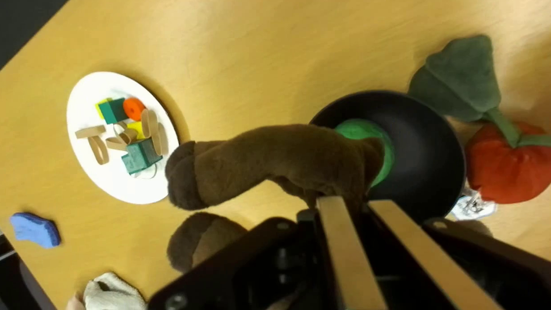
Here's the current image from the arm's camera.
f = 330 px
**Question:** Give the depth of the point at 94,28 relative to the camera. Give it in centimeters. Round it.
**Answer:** ~50 cm.

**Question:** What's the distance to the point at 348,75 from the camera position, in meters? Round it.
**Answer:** ~0.39 m.

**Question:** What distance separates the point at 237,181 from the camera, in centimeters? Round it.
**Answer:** ~14 cm.

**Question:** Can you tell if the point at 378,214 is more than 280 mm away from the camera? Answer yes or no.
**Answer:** No.

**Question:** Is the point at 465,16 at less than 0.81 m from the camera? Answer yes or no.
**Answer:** Yes.

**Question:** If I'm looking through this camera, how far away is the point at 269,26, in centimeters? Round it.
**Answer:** ~40 cm.

